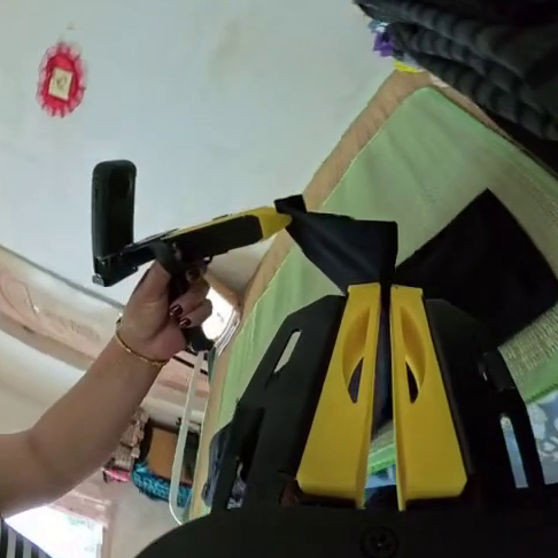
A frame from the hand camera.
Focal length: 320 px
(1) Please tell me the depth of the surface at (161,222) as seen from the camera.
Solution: 117.8 cm.
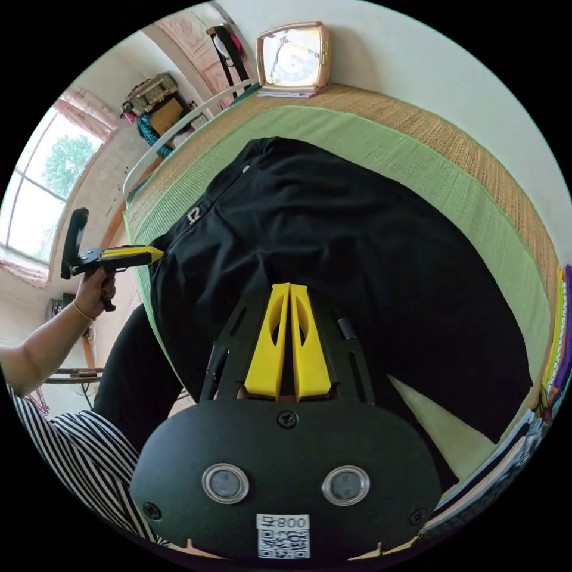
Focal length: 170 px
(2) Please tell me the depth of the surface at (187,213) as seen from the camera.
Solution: 29.4 cm.
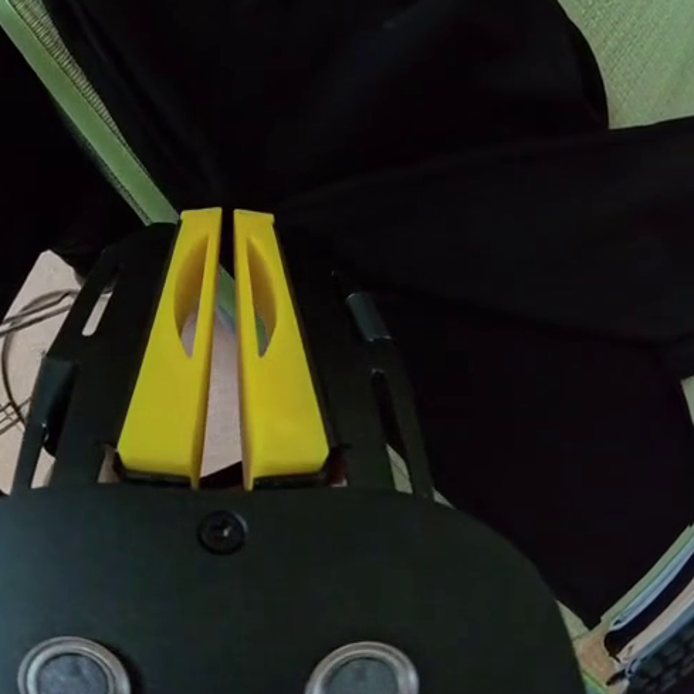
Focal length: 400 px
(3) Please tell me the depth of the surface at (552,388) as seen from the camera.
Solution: 22.4 cm.
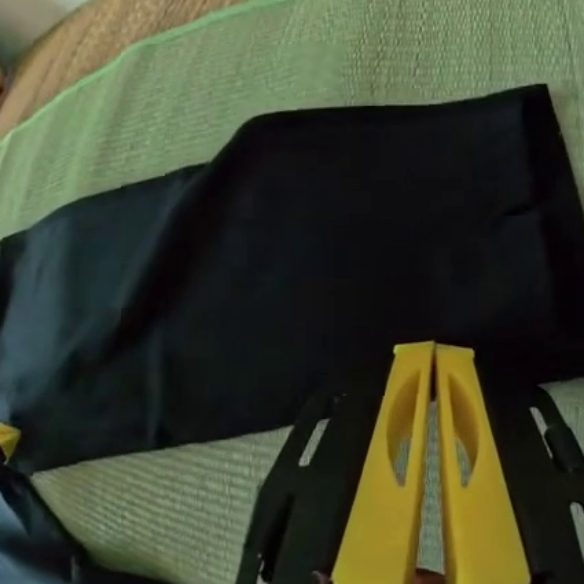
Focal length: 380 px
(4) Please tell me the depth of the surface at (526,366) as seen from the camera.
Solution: 13.5 cm.
